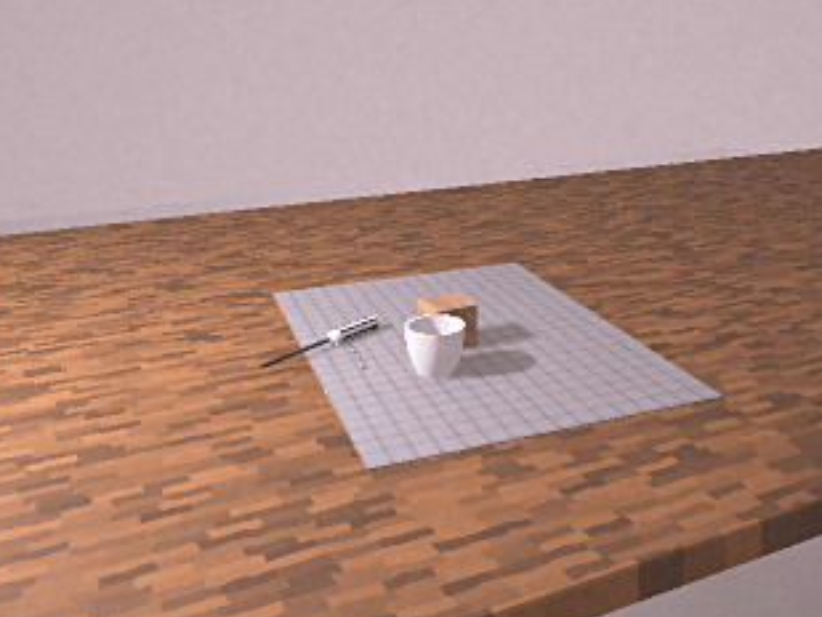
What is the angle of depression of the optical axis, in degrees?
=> 20
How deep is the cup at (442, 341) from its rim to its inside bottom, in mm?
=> 35
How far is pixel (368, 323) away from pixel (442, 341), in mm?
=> 143
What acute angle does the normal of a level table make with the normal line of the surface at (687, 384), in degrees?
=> 1
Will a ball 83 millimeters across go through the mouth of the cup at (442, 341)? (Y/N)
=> N.
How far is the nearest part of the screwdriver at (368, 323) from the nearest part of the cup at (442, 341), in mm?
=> 88
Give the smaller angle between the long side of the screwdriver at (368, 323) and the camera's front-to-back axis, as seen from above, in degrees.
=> 44
